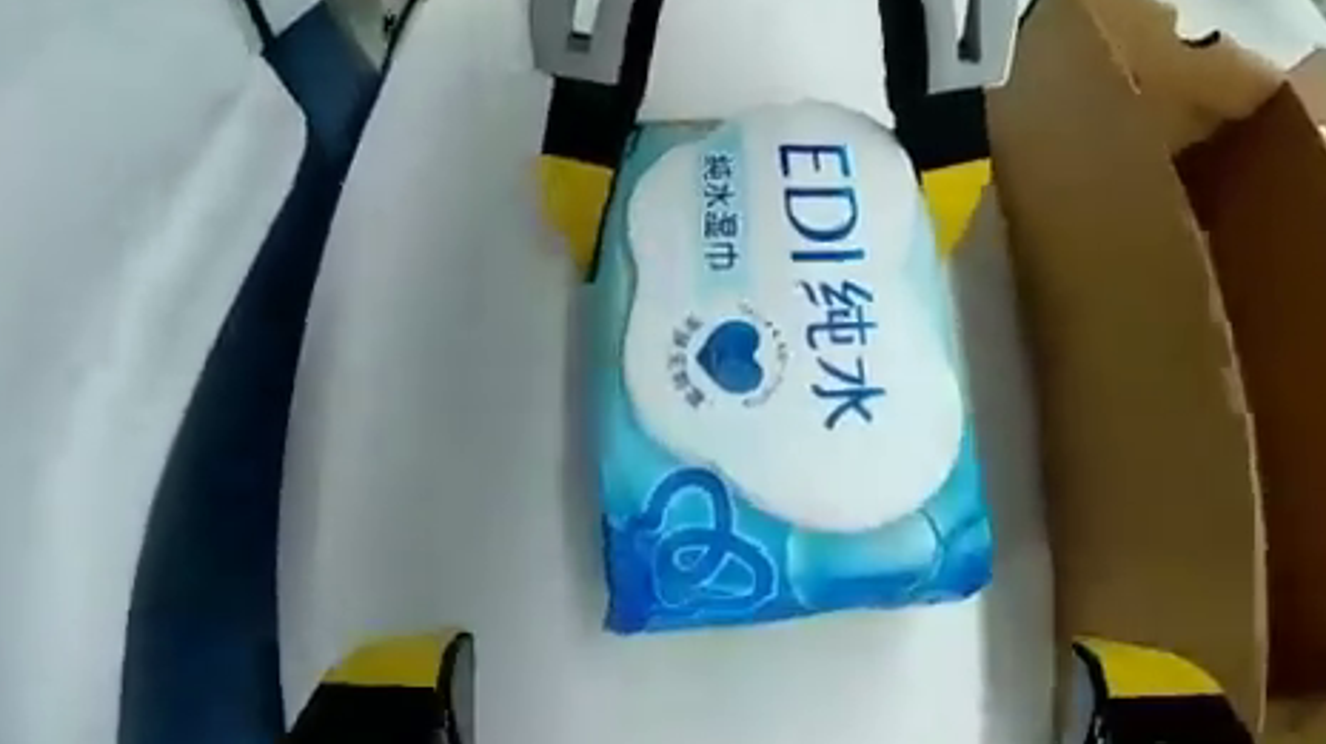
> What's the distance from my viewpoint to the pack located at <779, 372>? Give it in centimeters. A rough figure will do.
12cm from the camera.
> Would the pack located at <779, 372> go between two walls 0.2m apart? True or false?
True
